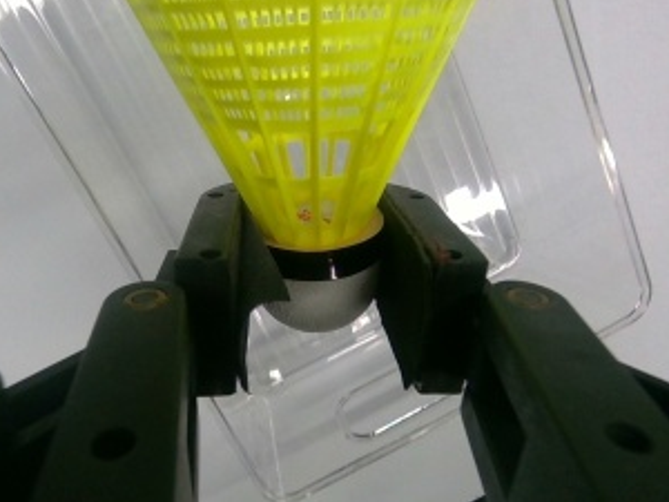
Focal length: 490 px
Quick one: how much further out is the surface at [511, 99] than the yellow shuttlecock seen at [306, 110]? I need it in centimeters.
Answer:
16.3 cm
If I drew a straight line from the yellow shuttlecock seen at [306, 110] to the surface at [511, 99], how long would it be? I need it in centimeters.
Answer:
19.1 cm
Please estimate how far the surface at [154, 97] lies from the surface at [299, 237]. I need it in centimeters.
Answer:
14.0 cm
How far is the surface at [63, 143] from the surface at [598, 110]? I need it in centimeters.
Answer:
25.1 cm
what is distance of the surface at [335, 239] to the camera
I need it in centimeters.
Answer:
9.7 cm
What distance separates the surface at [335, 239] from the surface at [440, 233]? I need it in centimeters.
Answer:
2.0 cm
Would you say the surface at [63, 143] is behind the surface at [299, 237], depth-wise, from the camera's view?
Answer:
Yes
